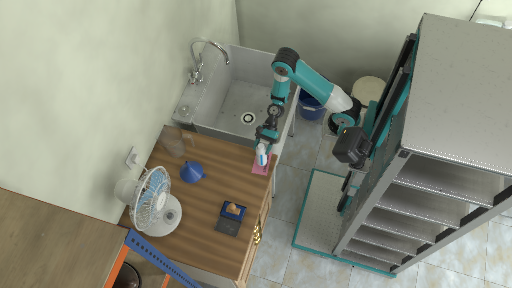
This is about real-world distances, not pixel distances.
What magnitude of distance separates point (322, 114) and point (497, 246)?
1.448 metres

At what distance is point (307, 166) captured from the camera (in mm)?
2928

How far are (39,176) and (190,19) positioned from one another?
45.11 inches

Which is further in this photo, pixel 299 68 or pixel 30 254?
pixel 299 68

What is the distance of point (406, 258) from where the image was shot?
2.147m

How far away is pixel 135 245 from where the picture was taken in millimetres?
978

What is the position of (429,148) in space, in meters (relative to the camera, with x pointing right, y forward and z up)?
(0.486, 1.138, -0.013)

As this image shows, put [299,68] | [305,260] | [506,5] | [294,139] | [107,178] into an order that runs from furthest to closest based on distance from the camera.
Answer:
1. [294,139]
2. [305,260]
3. [506,5]
4. [107,178]
5. [299,68]

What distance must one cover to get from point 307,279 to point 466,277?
99.5 cm

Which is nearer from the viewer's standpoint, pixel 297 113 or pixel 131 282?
pixel 131 282

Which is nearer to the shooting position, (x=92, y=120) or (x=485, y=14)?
(x=92, y=120)

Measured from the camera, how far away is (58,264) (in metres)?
0.902

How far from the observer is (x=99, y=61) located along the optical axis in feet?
4.632

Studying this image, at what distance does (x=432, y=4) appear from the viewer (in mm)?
2253

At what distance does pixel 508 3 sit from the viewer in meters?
2.106

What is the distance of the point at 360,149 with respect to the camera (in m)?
1.331

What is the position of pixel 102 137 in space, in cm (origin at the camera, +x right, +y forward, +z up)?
(-58.9, 155.7, 2.5)

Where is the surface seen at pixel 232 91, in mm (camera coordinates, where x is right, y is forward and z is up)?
(-149, 2583, 334)

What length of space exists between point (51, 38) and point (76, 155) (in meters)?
0.434

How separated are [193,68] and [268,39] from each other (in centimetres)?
92.6

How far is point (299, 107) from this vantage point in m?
3.002

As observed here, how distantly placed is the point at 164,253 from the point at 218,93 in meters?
1.027

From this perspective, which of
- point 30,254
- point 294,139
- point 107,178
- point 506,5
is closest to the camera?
point 30,254
